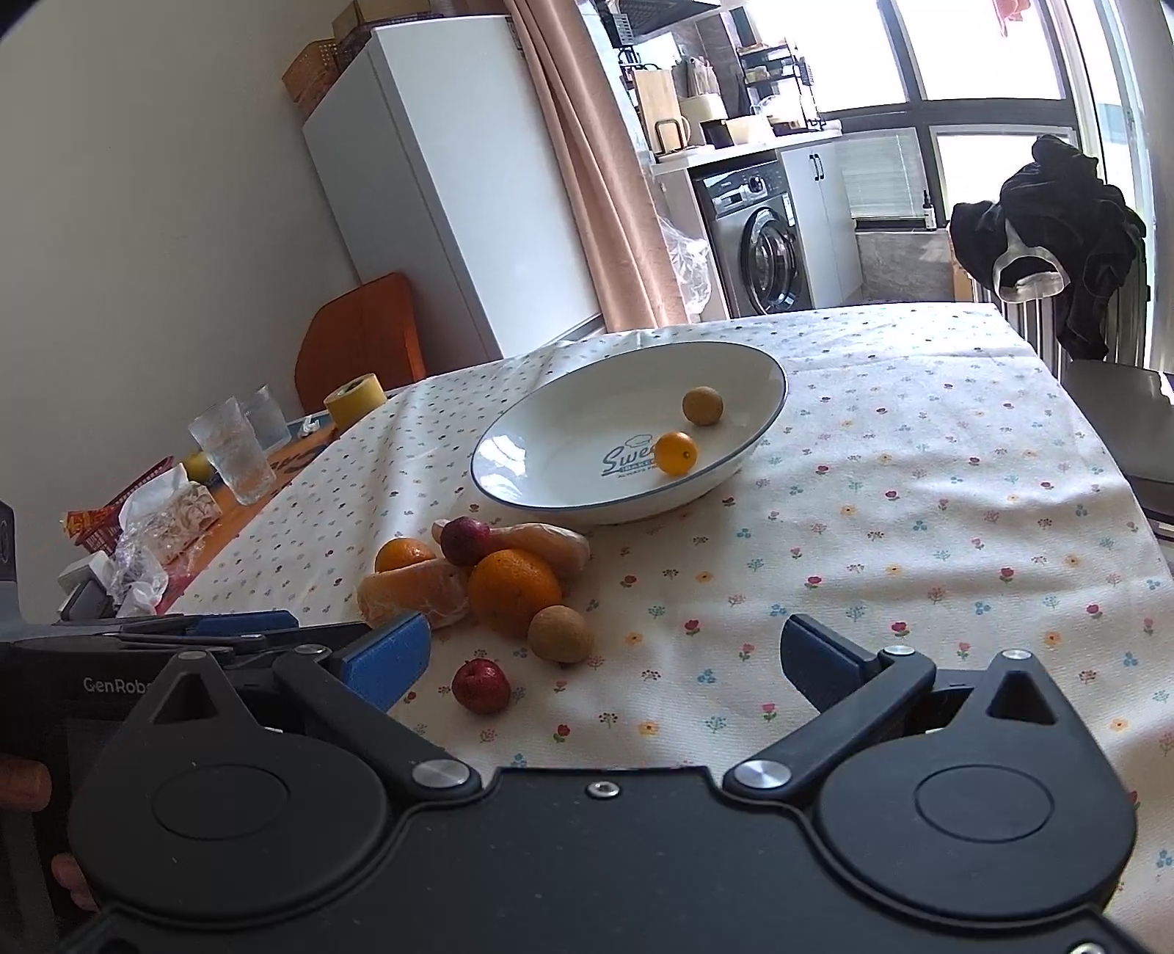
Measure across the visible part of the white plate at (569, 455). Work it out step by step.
Actual size ≈ 19.1 cm
Edges: (484, 493), (784, 377)
Apparent size = √((784 − 484)² + (493 − 377)²) = 322 px
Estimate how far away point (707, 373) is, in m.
0.386
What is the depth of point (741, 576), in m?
0.246
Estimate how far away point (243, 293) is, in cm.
116.9
